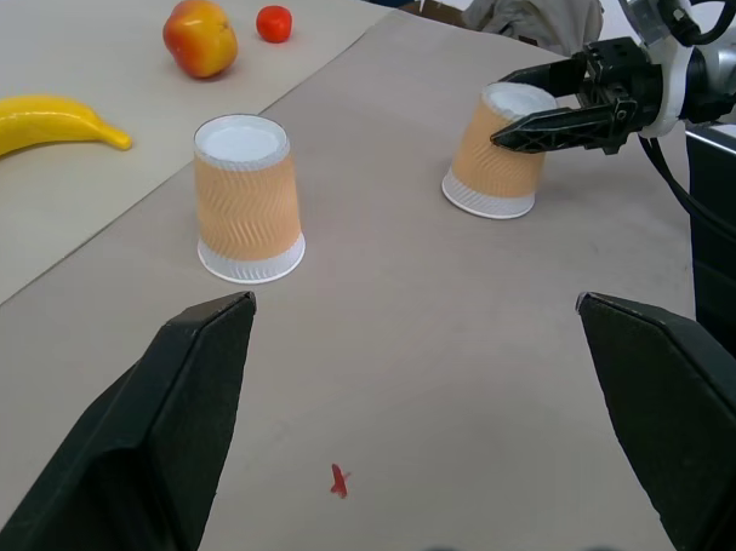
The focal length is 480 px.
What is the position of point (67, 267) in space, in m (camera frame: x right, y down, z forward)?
(-0.189, -0.005, 0.302)

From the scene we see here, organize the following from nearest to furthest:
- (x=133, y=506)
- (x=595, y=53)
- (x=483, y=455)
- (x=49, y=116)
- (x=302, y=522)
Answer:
(x=133, y=506) < (x=302, y=522) < (x=483, y=455) < (x=595, y=53) < (x=49, y=116)

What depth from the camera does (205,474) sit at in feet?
0.242

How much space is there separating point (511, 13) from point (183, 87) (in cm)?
93.1

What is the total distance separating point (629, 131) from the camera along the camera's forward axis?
0.319 m

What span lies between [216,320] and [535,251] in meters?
0.309

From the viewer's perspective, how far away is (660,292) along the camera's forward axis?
12.98 inches

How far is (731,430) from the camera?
0.060m

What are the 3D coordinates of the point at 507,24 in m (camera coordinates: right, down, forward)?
(0.331, -0.597, 1.130)

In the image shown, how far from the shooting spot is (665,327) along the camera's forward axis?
0.073 m

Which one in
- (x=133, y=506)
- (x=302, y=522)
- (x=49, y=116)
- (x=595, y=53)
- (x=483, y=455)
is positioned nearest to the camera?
(x=133, y=506)

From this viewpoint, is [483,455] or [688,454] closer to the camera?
[688,454]

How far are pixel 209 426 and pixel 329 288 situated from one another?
0.235 meters

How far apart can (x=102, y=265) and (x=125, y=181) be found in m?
0.090

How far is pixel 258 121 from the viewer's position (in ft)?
0.946

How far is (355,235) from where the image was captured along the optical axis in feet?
1.142

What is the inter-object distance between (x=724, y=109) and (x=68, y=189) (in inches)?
18.09

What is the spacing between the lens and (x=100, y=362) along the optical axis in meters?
0.258

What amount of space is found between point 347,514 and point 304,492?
22 mm

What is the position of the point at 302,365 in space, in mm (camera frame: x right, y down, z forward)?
(-36, 50, 268)

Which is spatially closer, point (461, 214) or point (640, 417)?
point (640, 417)

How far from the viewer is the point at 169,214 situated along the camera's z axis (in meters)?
0.344
